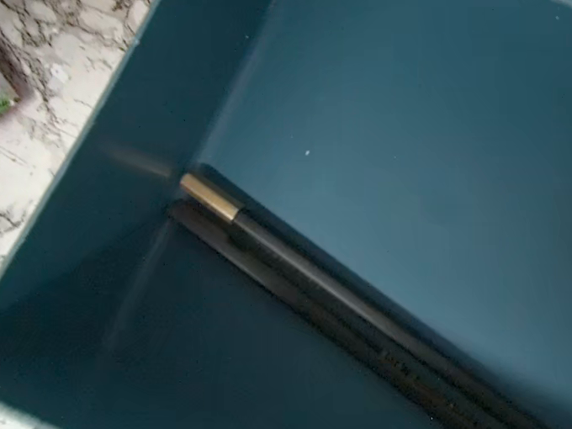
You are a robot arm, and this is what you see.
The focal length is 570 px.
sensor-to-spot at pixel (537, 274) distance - 18.1 cm
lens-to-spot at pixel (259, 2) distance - 21.0 cm
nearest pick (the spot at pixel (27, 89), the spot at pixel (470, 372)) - The spot at pixel (470, 372)
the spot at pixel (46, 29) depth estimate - 43.7 cm
